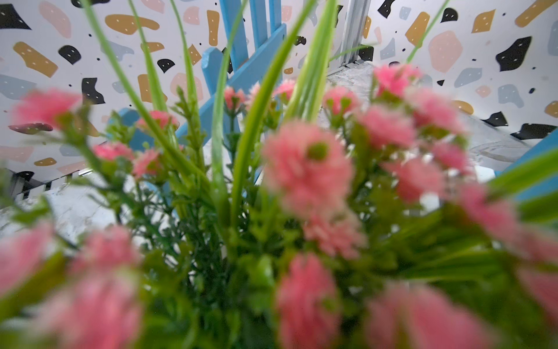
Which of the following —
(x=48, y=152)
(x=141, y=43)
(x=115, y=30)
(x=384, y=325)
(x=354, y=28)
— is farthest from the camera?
(x=354, y=28)

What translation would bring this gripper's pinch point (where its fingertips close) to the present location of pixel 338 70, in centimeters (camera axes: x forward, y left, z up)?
(36.5, -14.9, 27.7)

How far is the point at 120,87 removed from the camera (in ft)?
1.08

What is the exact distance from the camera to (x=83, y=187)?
28.6 centimetres

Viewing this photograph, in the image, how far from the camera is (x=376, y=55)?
464mm

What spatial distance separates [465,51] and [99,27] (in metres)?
0.58

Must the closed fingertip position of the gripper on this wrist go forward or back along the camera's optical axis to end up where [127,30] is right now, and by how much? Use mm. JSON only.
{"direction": "forward", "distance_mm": 198}

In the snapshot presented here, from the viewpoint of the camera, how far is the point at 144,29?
302mm

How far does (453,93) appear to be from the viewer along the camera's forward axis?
1.207 feet

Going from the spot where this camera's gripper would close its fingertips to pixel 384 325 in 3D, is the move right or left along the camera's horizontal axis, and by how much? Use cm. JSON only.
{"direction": "right", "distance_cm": 2.0}

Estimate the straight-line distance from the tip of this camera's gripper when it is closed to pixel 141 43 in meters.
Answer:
0.39

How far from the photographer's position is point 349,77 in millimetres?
432

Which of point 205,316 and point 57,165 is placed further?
point 57,165

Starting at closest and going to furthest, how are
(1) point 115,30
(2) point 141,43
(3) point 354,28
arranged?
(1) point 115,30, (2) point 141,43, (3) point 354,28

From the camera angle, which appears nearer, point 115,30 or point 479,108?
point 115,30

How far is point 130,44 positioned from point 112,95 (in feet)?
0.29

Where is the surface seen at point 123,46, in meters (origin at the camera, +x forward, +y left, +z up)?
(0.302, 0.235, 0.182)

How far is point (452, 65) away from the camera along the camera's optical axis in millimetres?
354

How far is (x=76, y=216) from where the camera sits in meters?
0.26

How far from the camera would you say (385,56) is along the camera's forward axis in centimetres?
44.7

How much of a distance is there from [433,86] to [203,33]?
1.464 feet

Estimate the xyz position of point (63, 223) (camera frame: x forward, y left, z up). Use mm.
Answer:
(255, 277, -61)

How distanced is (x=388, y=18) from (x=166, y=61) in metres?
0.45

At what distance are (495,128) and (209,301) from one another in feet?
1.56

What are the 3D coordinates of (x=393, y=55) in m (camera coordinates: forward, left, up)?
(0.432, -0.263, 0.243)

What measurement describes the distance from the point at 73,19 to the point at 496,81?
0.64m

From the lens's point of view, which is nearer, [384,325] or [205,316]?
[384,325]
